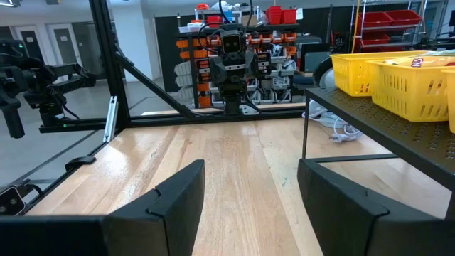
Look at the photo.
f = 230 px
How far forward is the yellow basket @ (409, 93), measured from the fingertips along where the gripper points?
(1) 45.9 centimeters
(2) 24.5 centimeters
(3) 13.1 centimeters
3
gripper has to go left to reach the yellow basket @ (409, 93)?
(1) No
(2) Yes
1
